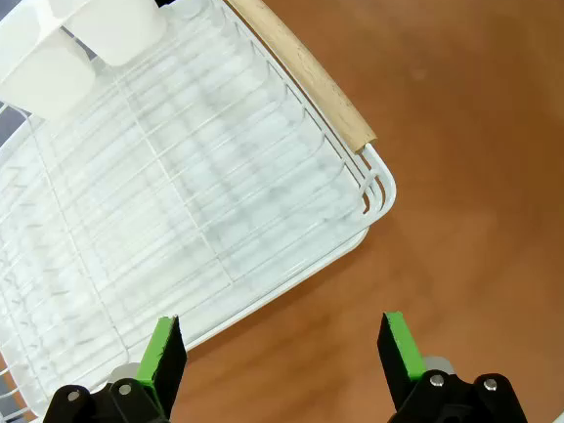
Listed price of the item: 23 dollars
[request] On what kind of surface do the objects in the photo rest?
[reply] A brown wooden surface
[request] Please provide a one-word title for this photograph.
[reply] Rack
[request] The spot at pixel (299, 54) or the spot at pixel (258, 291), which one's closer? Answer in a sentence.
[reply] Weighing the spot at pixel (258, 291) against the spot at pixel (299, 54) for camera distance, the nearer is the spot at pixel (299, 54).
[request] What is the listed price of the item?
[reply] 23 dollars
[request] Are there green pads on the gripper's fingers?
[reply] Yes, both of the gripper's fingers have green pads.
